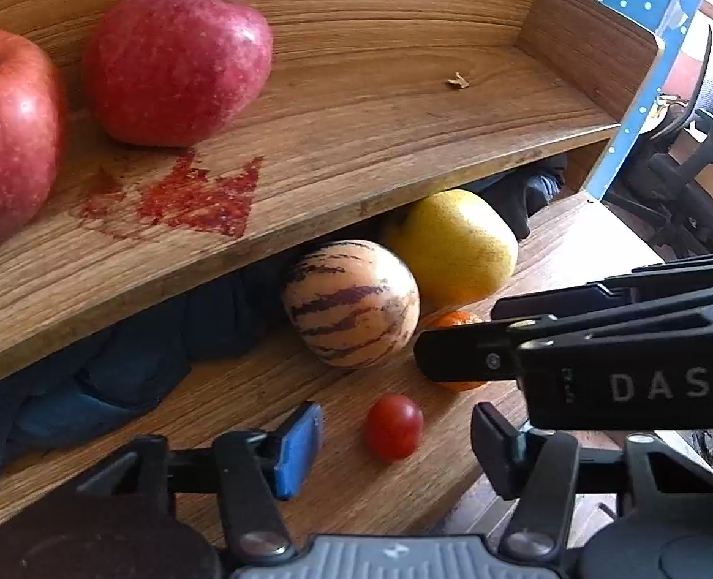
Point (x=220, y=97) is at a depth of 132mm.
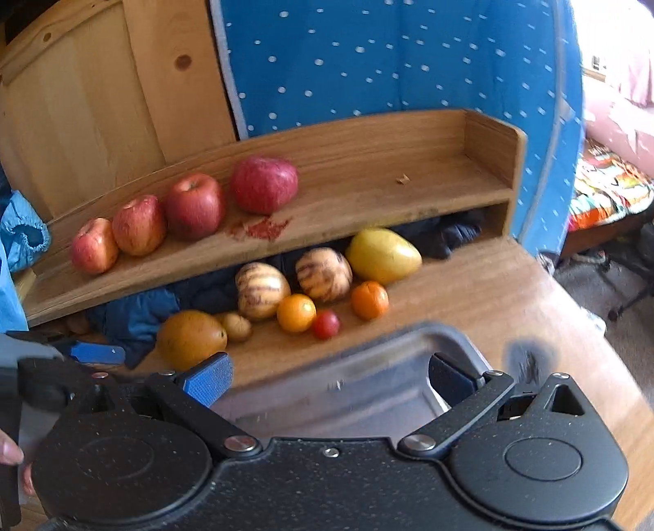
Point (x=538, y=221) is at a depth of 424mm.
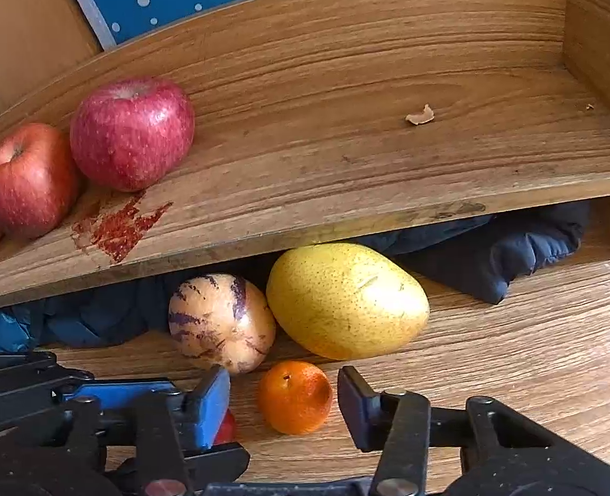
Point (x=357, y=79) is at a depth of 215mm.
